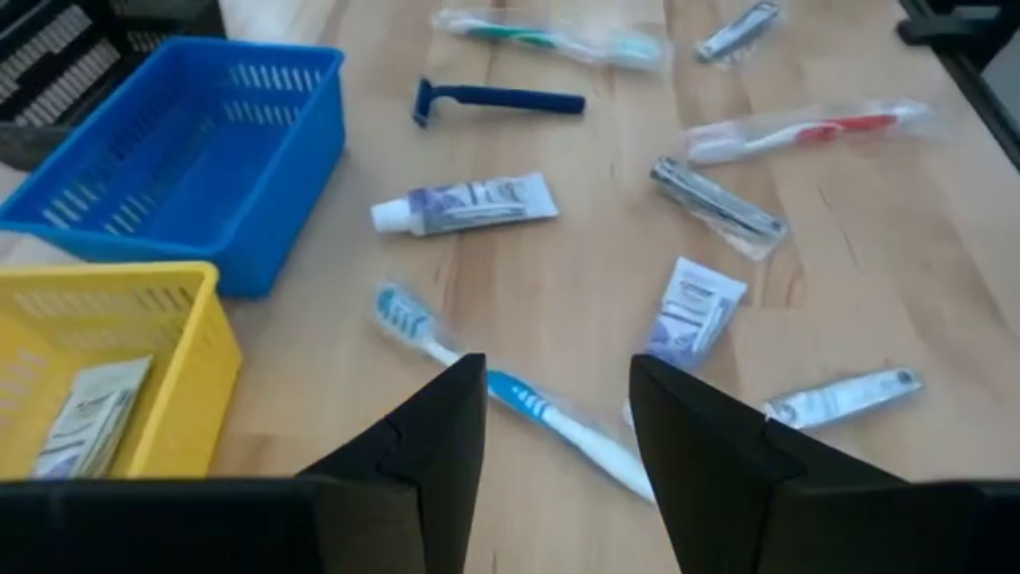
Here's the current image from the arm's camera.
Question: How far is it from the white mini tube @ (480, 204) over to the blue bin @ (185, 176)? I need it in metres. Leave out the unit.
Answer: 0.186

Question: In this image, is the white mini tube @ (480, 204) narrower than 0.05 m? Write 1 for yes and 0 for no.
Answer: 1

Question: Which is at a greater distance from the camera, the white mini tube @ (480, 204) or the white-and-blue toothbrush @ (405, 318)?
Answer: white mini tube

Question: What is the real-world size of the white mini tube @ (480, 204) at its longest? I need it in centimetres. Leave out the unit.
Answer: 9.9

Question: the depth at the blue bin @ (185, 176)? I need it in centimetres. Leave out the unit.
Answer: 31.2

